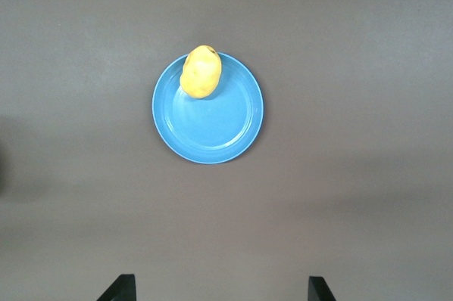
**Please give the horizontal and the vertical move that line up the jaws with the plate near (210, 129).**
1.9 in to the left and 4.0 in up

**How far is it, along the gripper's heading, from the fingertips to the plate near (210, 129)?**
15.7 in

